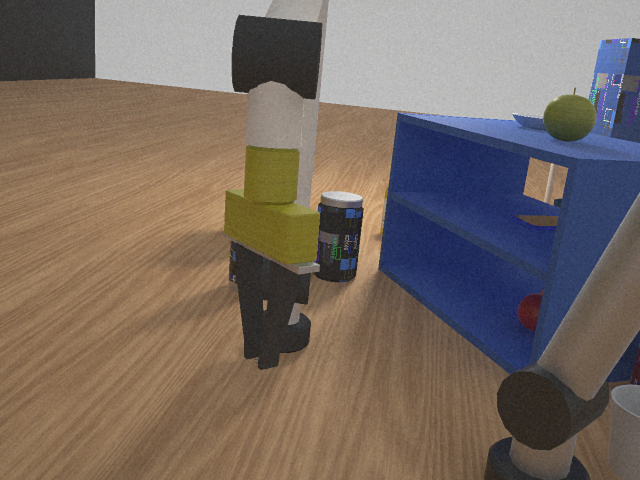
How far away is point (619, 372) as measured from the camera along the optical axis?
864 millimetres

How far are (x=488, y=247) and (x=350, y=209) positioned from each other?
0.285 metres

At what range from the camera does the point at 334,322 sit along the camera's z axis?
0.971 meters

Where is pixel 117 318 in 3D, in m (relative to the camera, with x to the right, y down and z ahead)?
(-0.289, 0.112, 0.913)

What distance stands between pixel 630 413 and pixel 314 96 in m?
0.437

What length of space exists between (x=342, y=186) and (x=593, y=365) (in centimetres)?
149.7

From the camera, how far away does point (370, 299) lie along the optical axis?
1.079 metres

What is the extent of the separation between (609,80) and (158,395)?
3.687ft

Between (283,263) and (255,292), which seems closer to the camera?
(283,263)

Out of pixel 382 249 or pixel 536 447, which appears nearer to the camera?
pixel 536 447

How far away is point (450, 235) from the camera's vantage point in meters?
1.258

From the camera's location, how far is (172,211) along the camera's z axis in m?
1.514

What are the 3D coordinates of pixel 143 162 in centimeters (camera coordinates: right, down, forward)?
(-57.2, -25.1, 207.6)

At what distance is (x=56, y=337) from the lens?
839 millimetres

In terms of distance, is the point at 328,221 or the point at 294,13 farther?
the point at 328,221

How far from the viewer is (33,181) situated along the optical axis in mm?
1676

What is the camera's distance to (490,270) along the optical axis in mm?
1255
